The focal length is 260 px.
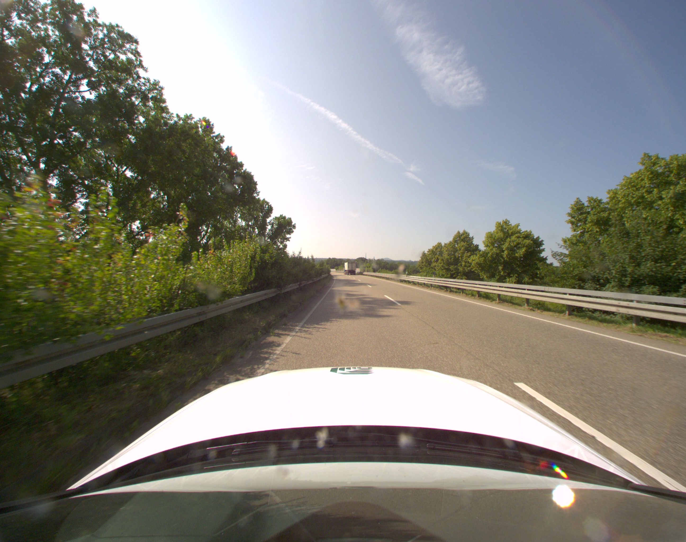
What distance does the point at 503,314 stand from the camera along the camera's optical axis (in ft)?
28.8

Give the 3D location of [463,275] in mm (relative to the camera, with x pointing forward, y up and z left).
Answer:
(40795, -900, -18290)

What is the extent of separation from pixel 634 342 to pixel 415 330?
436 centimetres

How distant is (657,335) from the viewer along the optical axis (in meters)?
6.15

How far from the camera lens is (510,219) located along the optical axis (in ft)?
99.4

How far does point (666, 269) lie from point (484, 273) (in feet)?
76.3

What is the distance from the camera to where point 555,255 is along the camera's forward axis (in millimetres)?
10683

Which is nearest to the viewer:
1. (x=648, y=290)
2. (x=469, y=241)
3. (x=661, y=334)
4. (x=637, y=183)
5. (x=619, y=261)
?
(x=661, y=334)

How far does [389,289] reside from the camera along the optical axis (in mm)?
19811

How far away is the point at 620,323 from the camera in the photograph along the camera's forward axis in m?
7.24

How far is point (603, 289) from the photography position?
29.0ft

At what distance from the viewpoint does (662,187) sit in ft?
46.0

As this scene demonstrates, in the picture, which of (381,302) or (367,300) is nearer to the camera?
(381,302)

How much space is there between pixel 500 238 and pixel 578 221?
11924mm

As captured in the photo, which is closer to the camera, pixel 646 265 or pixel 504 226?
pixel 646 265

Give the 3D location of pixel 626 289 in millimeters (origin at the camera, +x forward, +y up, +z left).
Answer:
(8232, -635, -8939)

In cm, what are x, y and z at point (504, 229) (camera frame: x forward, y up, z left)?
(2952, 454, -1804)

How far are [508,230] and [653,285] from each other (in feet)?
82.7

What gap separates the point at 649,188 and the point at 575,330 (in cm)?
1579

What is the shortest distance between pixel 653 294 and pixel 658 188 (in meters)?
11.5

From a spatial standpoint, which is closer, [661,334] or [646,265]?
[661,334]

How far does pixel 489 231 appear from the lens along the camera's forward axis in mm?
30330

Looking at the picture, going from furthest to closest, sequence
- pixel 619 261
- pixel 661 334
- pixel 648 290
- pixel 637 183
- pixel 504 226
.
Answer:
pixel 504 226
pixel 637 183
pixel 619 261
pixel 648 290
pixel 661 334
